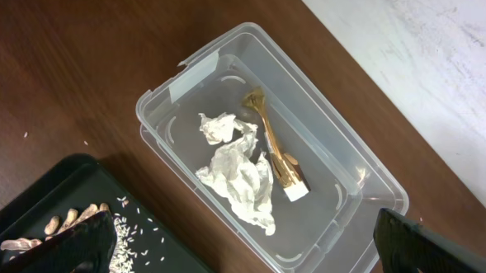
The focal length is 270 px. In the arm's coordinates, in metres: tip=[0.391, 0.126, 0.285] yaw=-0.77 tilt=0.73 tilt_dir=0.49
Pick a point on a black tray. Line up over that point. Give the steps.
Black tray: pixel (77, 184)
Spot straight below the gripper: (191, 201)
Offset right in the picture ~ -0.142 m
Offset up in the picture ~ 0.020 m
Picture right, in the arm's axes = (cos(yaw), sin(yaw)) = (cos(-0.77), sin(-0.77)) = (0.718, -0.696)
Picture up, in the arm's axes = (-sin(yaw), cos(yaw)) = (0.696, 0.718)
Move = offset right * picture right + offset up * picture up = -0.142 * (0.718, -0.696) + 0.020 * (0.696, 0.718) = (-0.088, 0.113) m
New position = tip + move = (0.391, 0.126) + (-0.088, 0.113) = (0.303, 0.239) m
Length of the move = sqrt((-0.088)**2 + 0.113**2) = 0.143 m
Already lined up (within 0.02 m)? 0.143 >= 0.02, so no
